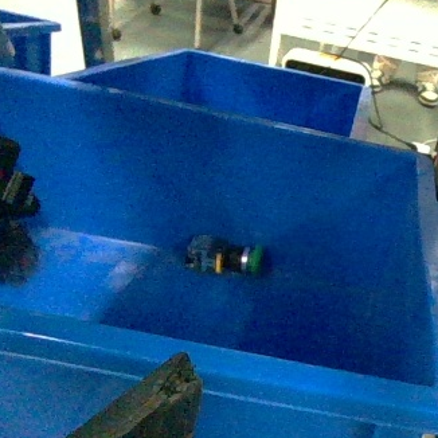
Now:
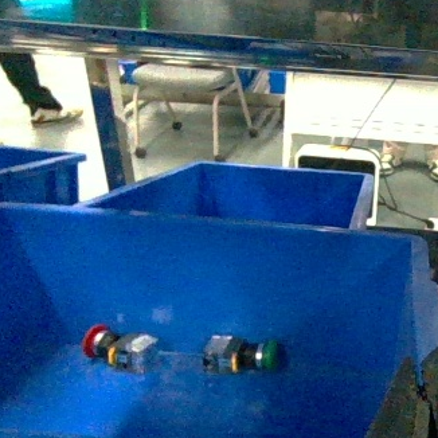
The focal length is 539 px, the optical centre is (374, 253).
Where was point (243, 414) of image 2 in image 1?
[227, 314]
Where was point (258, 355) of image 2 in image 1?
[244, 258]
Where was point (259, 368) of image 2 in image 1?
[244, 272]
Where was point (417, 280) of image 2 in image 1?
[422, 199]
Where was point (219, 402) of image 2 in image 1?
[202, 300]
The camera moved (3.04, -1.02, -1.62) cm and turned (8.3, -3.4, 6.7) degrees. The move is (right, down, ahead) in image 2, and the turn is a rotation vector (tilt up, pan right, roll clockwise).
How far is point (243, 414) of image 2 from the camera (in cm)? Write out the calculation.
Match in image 1: (227, 314)
Lens distortion: small
With the camera's turn undone = (227, 314) rotated by (-8.3, 3.4, -6.7) degrees = (270, 409)
Disparity in x = 270 - 243 = 27 px
Pixels from centre = 270 - 374 = -104 px
Depth = (focal length * move right - pixels from centre * move ahead) / disparity = (539 * 3.04 - (-104) * (-1.62)) / 27 = (1638.56 - 168.48) / 27 = 1470.08 / 27 = 54.4 cm
